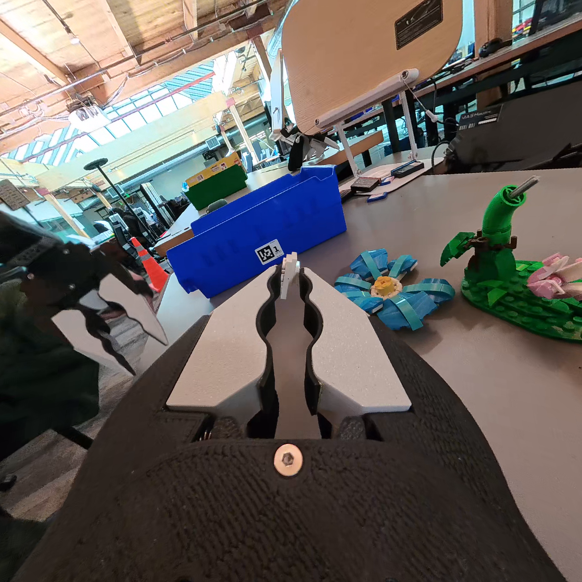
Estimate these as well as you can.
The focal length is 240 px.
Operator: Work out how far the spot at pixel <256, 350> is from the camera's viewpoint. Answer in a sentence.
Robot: From the lens, the spot at pixel <256, 350> is about 3.2 inches away.
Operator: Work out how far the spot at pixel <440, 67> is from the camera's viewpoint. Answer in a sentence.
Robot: From the lens, the spot at pixel <440, 67> is about 15.5 inches away.
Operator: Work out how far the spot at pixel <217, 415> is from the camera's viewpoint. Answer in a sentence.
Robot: From the lens, the spot at pixel <217, 415> is about 2.5 inches away.
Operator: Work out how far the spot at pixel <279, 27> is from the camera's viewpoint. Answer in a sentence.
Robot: From the lens, the spot at pixel <279, 27> is about 192.7 inches away.
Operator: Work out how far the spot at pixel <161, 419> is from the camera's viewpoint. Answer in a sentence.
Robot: From the lens, the spot at pixel <161, 419> is about 2.4 inches away.
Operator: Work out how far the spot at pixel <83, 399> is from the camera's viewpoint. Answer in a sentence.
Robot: From the lens, the spot at pixel <83, 399> is about 14.2 inches away.
